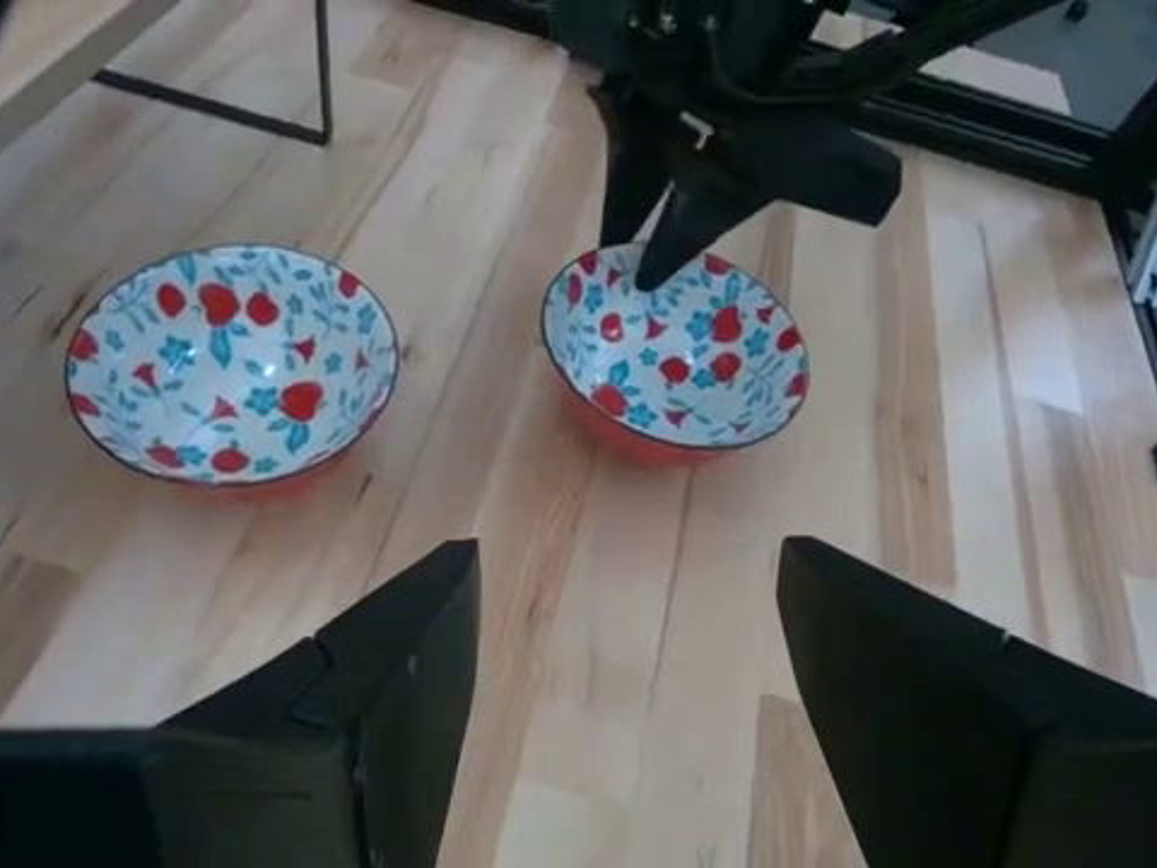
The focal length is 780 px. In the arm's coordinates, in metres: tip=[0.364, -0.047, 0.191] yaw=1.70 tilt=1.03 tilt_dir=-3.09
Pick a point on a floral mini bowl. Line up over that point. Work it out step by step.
Floral mini bowl: pixel (232, 362)
Where the gripper would land: (519, 865)
Offset right in the picture ~ -0.138 m
Offset up in the picture ~ 0.189 m
Picture right, in the arm's axes = (cos(yaw), sin(yaw)) = (cos(1.70), sin(1.70)) = (-0.129, 0.992)
Picture up, in the arm's axes = (-sin(yaw), cos(yaw)) = (-0.992, -0.129)
Move = offset right * picture right + offset up * picture up = -0.138 * (-0.129, 0.992) + 0.189 * (-0.992, -0.129) = (-0.170, -0.161) m
Goal = tip + move = (0.364, -0.047) + (-0.170, -0.161) = (0.194, -0.208) m
Length of the move = sqrt((-0.170)**2 + (-0.161)**2) = 0.234 m
Lined up before the move (within 0.02 m)? 0.234 >= 0.02, so no
